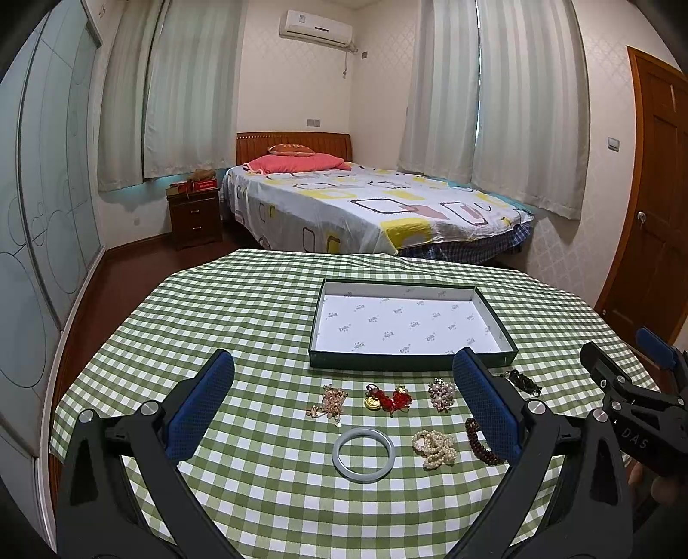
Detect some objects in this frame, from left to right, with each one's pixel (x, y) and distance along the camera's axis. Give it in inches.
brown wooden nightstand: [195, 220], 76.8 in
bed: [262, 471], 8.6 in
red pillow: [266, 164], 81.7 in
white rectangular box: [357, 325], 17.9 in
bed: [361, 209], 36.2 in
pale jade bangle: [376, 434], 10.5 in
pearl bead bracelet: [437, 448], 9.3 in
dark brown bead bracelet: [488, 457], 8.8 in

